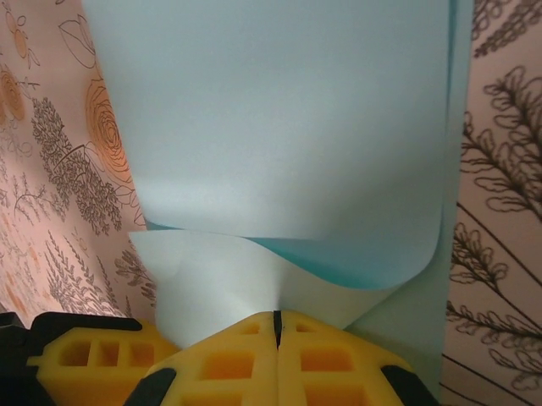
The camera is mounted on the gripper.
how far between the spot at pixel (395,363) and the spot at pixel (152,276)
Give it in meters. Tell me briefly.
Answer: That's roughly 0.102 metres.
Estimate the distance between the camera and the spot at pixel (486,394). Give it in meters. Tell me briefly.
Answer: Approximately 0.064 metres.
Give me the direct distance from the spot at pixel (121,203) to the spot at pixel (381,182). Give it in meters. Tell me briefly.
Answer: 0.112 metres
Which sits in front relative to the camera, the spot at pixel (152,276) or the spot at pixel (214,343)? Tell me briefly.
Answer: The spot at pixel (214,343) is in front.
